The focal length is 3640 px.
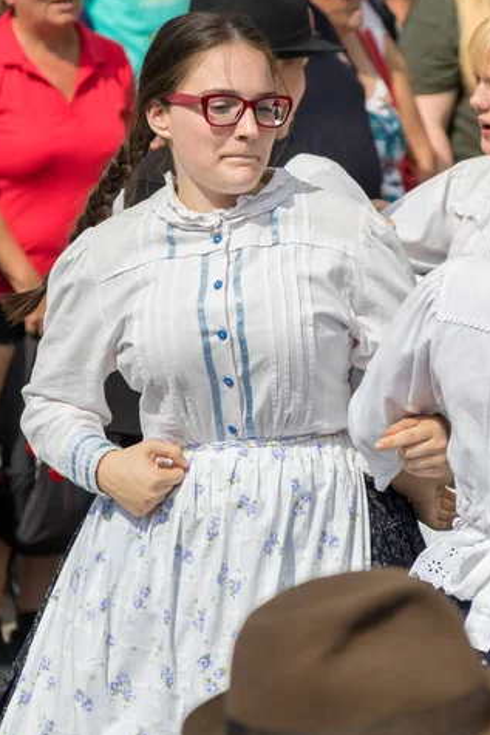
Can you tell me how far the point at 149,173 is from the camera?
772 cm

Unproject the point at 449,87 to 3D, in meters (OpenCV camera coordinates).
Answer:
(0.70, -0.96, 12.48)

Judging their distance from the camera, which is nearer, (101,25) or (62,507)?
(62,507)

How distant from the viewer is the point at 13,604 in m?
11.9

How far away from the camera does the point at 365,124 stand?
32.3 ft

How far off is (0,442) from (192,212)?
143 inches

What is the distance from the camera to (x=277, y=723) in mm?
3476

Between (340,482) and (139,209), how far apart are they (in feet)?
2.32

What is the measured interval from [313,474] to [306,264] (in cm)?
39

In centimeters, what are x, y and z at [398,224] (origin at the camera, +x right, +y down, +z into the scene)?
(37, -34, 870)

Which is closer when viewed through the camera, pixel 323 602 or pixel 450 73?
pixel 323 602

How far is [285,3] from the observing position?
8523 mm

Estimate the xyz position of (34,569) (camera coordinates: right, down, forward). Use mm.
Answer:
(-620, 595, 10744)

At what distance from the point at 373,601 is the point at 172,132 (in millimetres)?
3524

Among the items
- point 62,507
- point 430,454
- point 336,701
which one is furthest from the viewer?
point 62,507

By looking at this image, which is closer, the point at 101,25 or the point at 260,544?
the point at 260,544

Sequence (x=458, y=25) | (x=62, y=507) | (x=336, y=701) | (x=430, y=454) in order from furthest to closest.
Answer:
(x=458, y=25) → (x=62, y=507) → (x=430, y=454) → (x=336, y=701)

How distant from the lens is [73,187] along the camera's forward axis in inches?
422

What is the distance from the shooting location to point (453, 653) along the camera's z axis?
3555 mm

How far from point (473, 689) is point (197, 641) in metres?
3.17

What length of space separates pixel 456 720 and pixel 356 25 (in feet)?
26.9

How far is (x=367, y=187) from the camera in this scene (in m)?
9.81

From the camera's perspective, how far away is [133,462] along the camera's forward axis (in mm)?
6796
